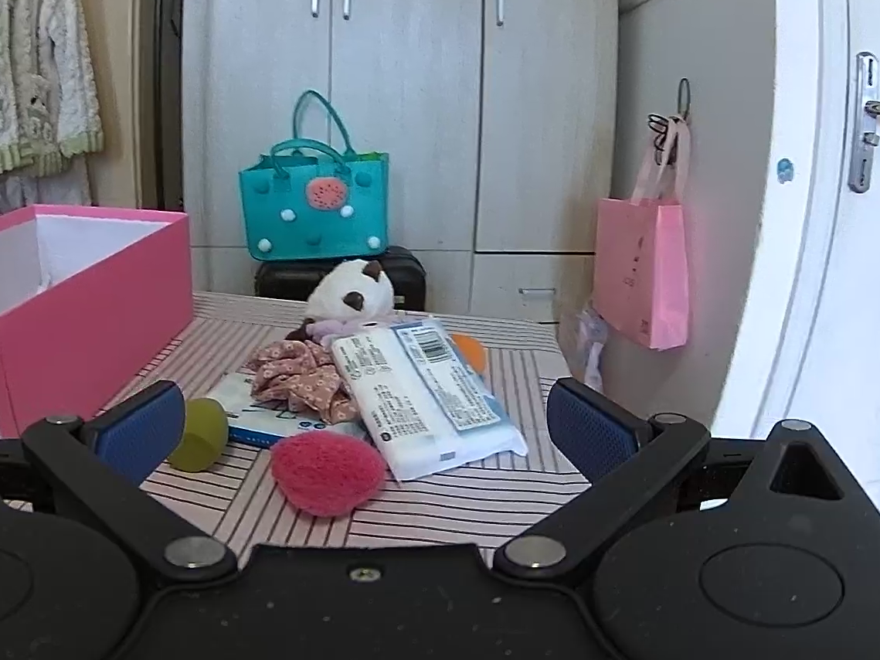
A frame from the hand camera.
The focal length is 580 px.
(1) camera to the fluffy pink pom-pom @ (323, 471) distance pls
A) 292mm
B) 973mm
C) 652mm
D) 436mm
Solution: A
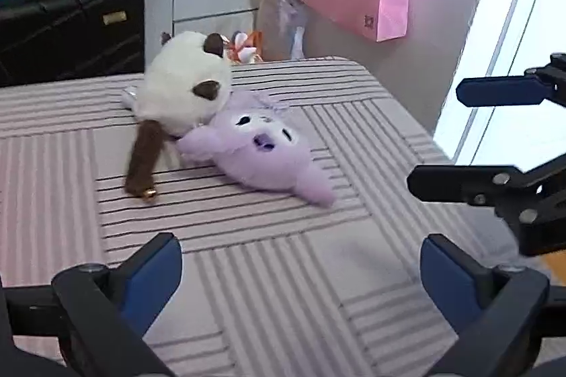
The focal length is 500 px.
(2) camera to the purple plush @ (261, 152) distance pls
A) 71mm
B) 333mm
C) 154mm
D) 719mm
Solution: B
